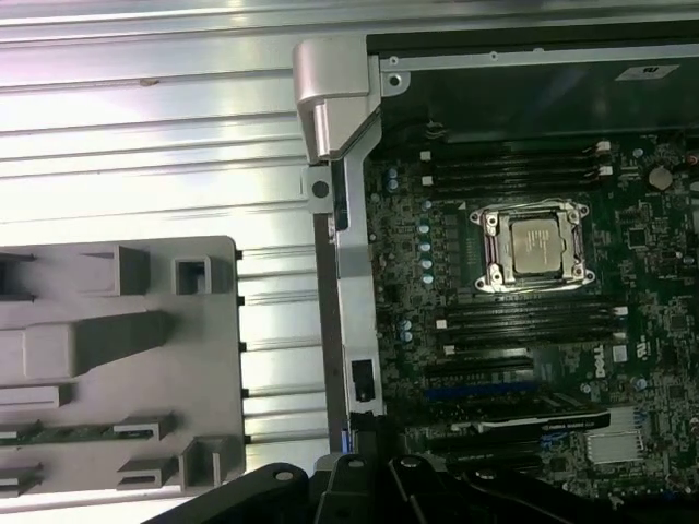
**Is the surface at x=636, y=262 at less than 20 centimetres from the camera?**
No.

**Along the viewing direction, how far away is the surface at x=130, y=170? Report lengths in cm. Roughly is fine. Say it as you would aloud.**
Thirty-eight centimetres.

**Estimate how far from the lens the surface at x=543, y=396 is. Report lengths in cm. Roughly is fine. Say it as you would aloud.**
Thirty-two centimetres.

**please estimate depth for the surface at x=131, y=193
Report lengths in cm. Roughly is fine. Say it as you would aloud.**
Thirty-seven centimetres.

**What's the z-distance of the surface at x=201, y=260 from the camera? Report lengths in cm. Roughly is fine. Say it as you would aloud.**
Thirty-three centimetres.

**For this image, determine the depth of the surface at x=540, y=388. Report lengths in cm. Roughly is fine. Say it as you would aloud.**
Thirty-five centimetres.

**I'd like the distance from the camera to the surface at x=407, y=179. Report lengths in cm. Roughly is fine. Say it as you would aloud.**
Thirty-six centimetres.

